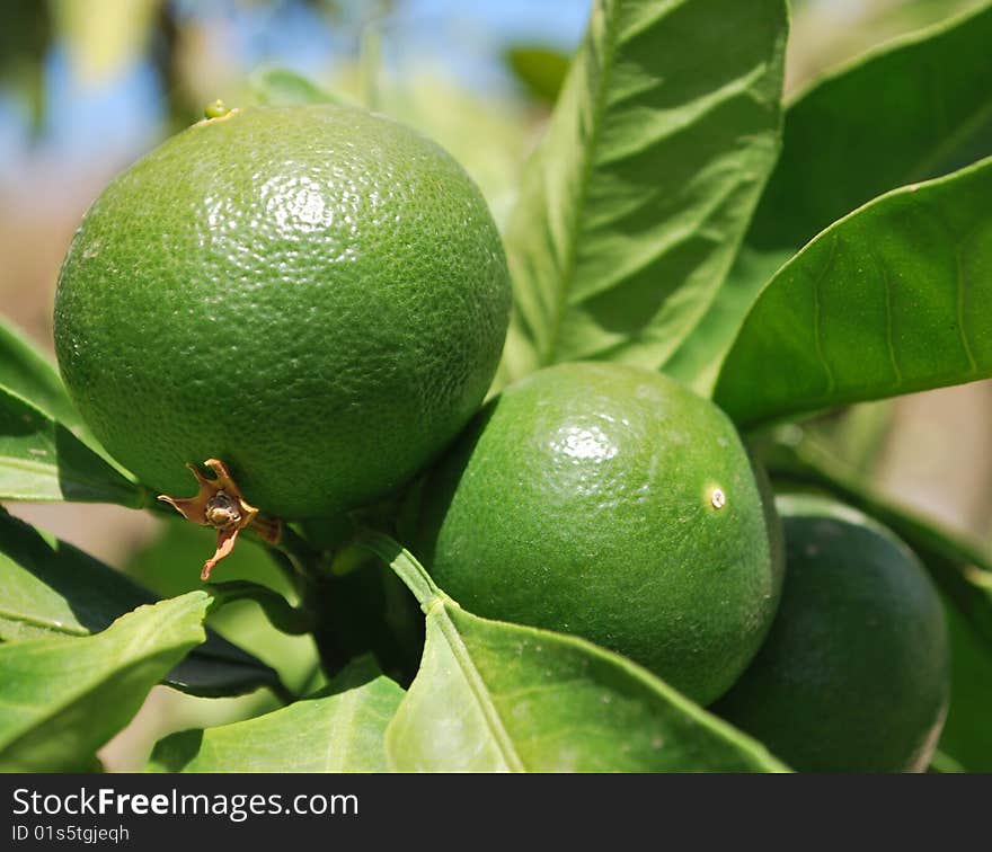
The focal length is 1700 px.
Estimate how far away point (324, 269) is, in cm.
19.7
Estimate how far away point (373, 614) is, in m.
0.240
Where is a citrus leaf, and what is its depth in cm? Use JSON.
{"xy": [543, 703], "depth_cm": 18.8}
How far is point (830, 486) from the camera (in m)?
0.280
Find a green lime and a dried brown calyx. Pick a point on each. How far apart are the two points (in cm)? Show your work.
Green lime: at (285, 308), depth ≈ 19.6 cm
Dried brown calyx: at (222, 512), depth ≈ 20.6 cm
Difference across the image ≈ 2.6 cm
Depth difference = 20.6 - 19.6 = 1.0 cm
Straight-line distance = sqrt(difference across the image^2 + depth difference^2) = sqrt(2.6^2 + 1.0^2) = 2.8 cm
